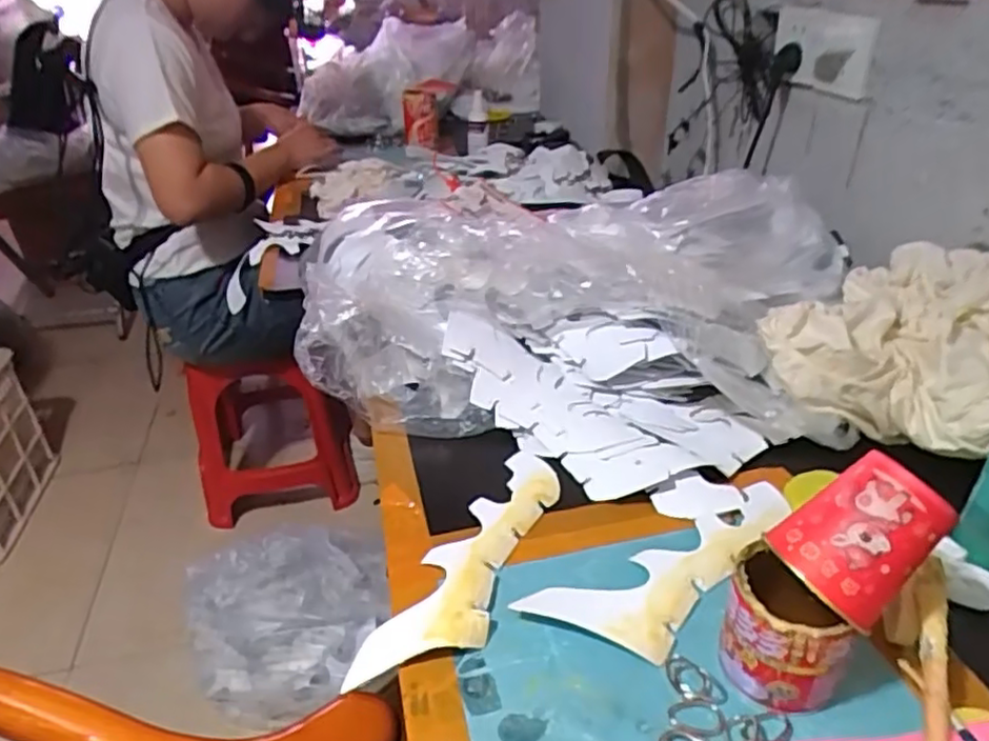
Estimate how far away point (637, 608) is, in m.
0.470
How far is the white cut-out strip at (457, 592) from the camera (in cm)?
48.0
